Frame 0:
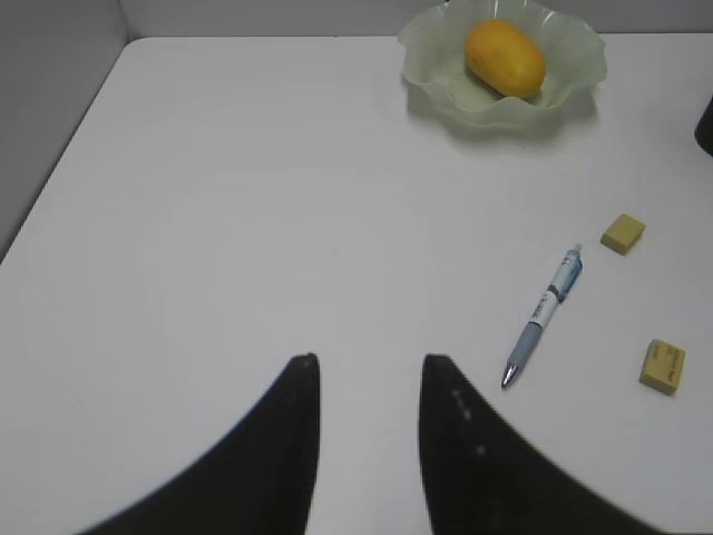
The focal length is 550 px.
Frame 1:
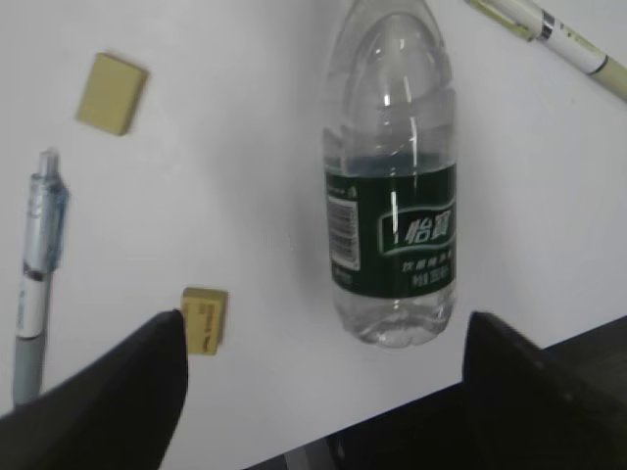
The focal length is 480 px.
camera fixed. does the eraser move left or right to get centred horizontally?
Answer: Right
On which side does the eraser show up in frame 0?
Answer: Right
